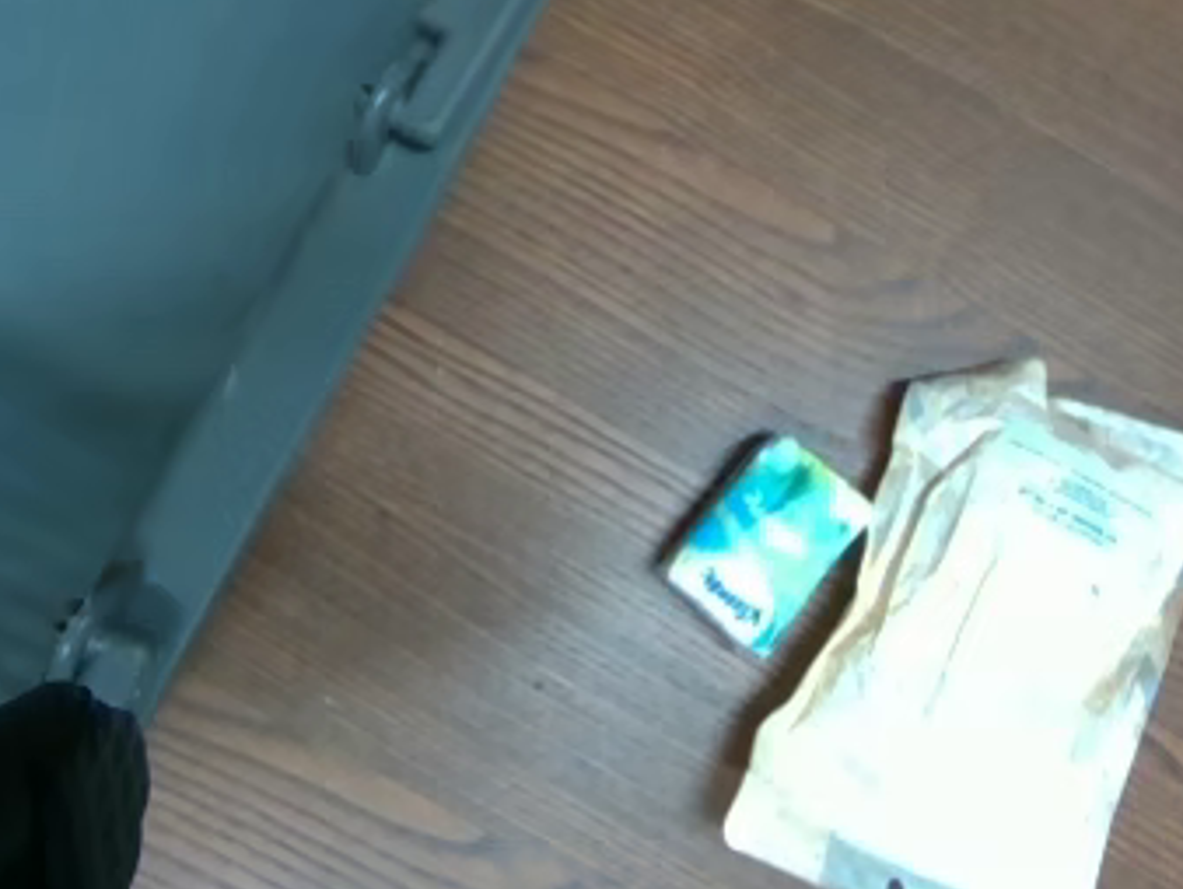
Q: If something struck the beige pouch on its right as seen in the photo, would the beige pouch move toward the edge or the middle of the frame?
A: the middle
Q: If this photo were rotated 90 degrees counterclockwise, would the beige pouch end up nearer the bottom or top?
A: top
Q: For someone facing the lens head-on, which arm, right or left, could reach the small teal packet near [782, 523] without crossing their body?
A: left
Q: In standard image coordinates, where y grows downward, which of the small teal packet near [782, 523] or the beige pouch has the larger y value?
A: the beige pouch
